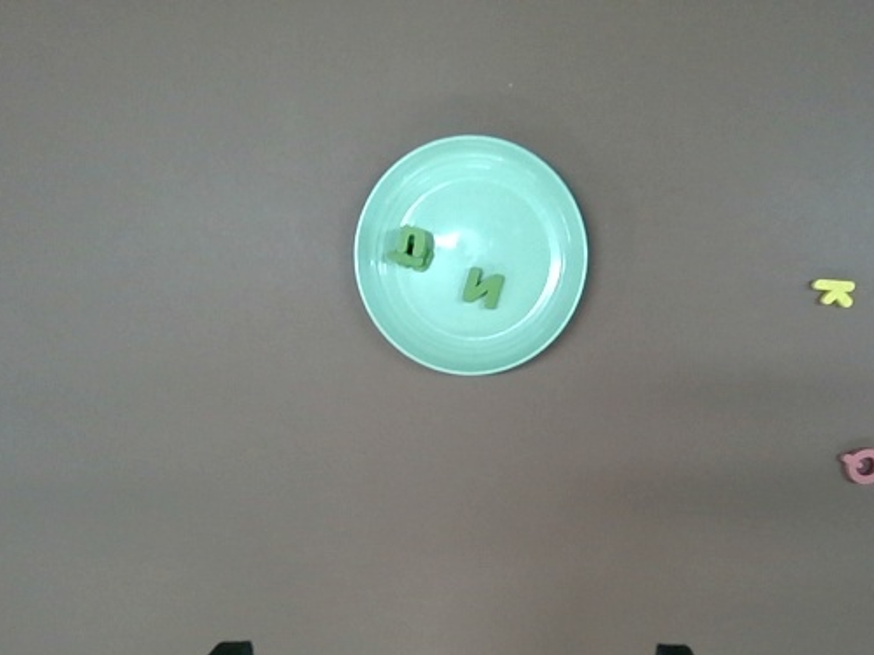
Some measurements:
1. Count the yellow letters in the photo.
There is one yellow letter.
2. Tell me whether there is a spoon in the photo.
No, there isn't.
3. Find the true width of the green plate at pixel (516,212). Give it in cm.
20.0 centimeters
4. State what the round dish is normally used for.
It is normally used for serving or holding food.
